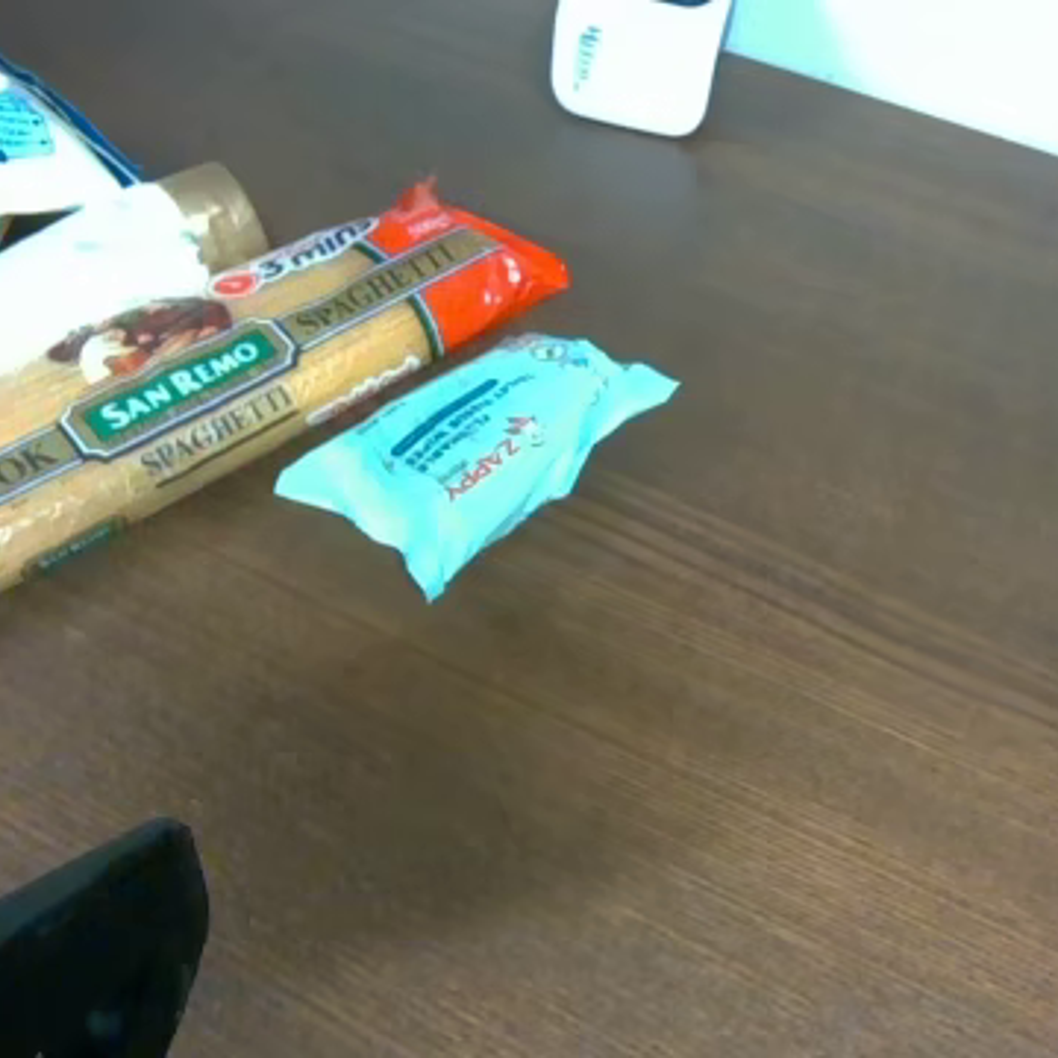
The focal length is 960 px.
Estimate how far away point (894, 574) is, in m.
0.36
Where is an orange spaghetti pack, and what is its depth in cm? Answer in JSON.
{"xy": [174, 383], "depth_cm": 32.9}
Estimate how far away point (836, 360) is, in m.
0.44
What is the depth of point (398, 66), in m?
0.57
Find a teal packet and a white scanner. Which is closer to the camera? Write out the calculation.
Teal packet: pixel (465, 445), depth ≈ 32.7 cm
White scanner: pixel (642, 60), depth ≈ 52.4 cm
Compare the depths: 32.7 < 52.4
Closer to the camera: teal packet
